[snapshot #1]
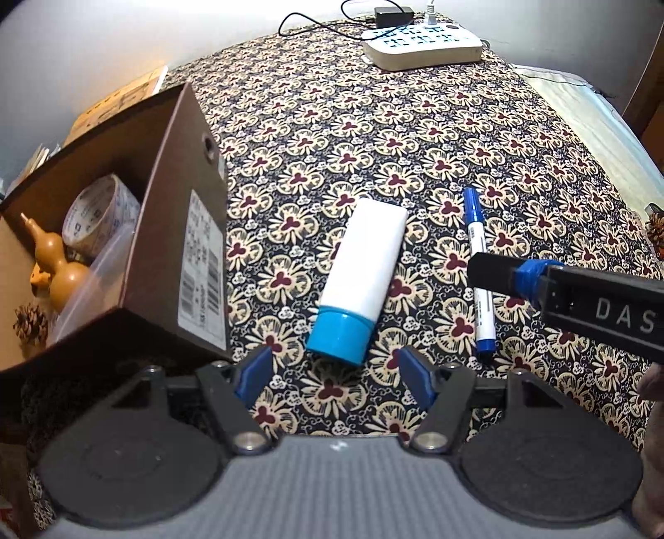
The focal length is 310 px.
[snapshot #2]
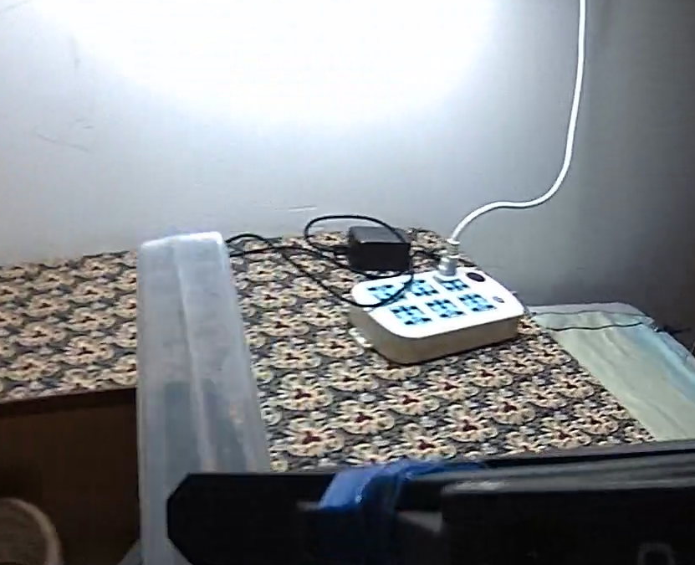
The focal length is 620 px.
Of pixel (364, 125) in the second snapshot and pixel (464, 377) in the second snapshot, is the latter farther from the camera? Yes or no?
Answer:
no
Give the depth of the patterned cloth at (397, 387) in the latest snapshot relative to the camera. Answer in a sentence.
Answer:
The depth is 51.8 cm.
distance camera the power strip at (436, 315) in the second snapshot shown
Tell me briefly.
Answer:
Estimated at 57.1 cm.
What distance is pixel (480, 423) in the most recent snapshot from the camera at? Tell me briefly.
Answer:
Roughly 49.2 cm from the viewpoint.
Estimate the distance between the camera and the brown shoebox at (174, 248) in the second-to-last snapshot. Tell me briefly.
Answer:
About 15.5 cm from the camera.
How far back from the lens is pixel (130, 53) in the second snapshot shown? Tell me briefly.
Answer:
Around 57.2 cm.
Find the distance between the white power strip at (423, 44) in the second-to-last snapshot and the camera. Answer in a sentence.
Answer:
It's roughly 31.5 cm from the lens.
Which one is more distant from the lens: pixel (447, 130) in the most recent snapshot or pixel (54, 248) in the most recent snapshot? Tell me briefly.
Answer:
Farther: pixel (447, 130) in the most recent snapshot
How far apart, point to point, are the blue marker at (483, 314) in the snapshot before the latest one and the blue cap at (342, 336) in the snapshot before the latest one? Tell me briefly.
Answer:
Looks like 9.5 cm.
